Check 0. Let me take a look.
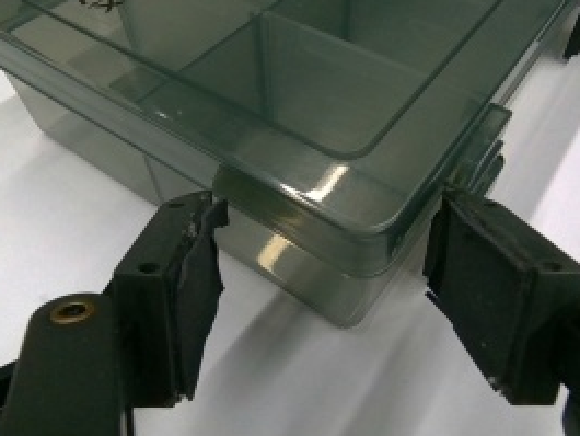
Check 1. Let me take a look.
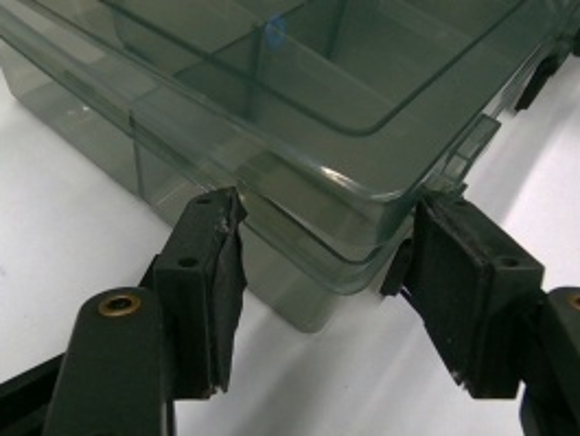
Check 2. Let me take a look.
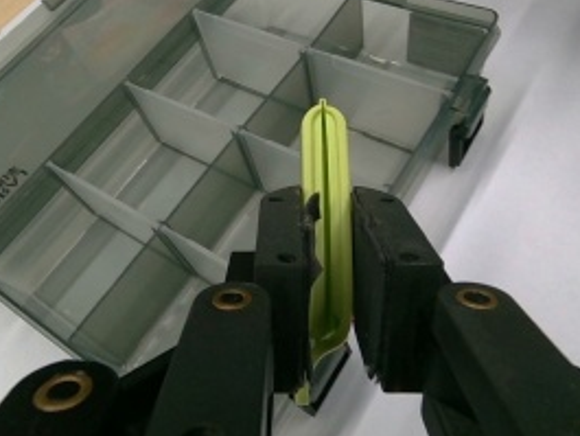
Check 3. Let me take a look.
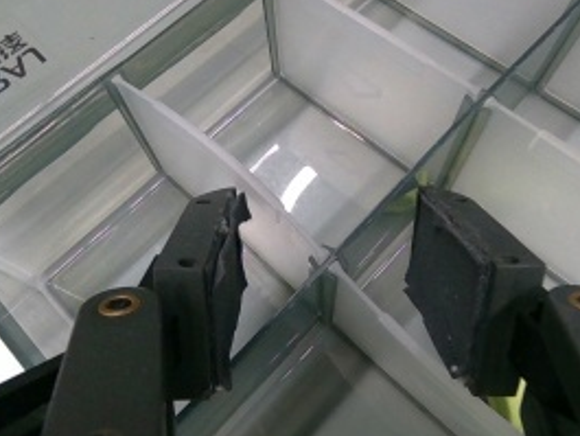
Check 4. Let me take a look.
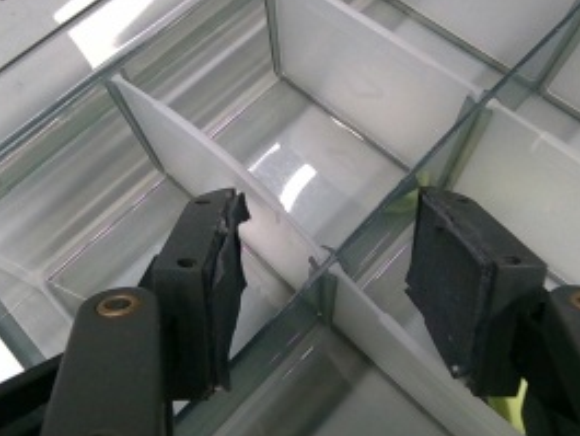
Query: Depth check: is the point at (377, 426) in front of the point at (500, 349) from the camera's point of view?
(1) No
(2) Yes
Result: (1)
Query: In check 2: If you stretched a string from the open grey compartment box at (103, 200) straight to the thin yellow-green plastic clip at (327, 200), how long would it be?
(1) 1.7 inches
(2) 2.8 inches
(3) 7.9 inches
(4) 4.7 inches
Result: (4)
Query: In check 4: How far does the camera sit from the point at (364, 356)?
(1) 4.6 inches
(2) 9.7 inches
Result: (1)
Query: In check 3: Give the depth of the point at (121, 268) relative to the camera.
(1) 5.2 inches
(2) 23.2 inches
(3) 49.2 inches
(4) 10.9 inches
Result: (1)
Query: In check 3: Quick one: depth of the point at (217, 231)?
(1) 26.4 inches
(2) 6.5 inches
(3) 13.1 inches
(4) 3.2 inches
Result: (4)
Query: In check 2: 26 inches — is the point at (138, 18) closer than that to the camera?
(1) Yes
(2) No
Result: (1)
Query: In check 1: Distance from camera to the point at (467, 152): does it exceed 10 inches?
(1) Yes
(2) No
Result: (2)
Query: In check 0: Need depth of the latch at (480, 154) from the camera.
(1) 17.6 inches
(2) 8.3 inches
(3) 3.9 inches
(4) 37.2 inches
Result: (3)
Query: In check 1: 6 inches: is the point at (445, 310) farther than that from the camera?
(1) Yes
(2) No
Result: (2)
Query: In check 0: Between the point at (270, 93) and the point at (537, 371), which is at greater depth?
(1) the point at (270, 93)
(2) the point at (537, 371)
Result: (1)
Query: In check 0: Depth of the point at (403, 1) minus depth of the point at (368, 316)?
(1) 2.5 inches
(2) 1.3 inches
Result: (2)
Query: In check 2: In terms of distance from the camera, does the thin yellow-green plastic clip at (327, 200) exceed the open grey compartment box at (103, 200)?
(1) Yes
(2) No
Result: (2)
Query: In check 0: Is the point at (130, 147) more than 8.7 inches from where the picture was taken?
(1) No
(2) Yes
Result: (1)
